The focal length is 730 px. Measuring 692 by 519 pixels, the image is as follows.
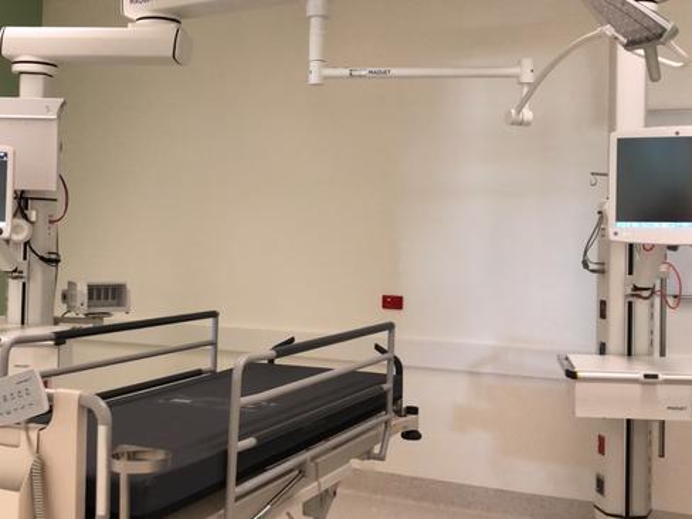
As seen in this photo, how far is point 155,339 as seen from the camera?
4.60 meters

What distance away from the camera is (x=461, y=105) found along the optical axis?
3.92m

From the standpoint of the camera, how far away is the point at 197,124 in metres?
4.48

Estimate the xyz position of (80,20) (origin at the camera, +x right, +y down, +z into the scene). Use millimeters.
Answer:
(-1786, -1606, 4799)

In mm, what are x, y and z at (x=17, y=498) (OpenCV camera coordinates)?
(-672, 489, 1454)

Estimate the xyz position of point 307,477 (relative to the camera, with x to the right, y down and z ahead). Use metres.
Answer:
(-0.12, 0.65, 2.17)

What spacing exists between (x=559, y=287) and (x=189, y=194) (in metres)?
2.25

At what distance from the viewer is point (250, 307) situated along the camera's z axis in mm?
4325

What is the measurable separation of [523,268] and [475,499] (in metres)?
1.23

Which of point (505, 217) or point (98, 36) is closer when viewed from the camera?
point (98, 36)

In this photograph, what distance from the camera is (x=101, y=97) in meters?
4.73

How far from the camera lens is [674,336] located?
3564 millimetres

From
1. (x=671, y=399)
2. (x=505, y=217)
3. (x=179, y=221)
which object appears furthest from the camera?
(x=179, y=221)

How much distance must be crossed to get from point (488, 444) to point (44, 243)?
2422mm

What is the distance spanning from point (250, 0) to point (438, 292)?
6.26ft

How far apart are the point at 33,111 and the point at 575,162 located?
2585 millimetres

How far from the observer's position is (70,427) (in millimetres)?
1495

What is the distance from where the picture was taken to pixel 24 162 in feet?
10.1

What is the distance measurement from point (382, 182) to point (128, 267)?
70.3 inches

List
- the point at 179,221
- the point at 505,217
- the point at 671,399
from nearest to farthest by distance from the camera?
1. the point at 671,399
2. the point at 505,217
3. the point at 179,221

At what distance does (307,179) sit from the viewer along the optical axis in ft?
13.8

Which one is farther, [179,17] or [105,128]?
[105,128]

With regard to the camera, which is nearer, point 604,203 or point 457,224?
point 604,203
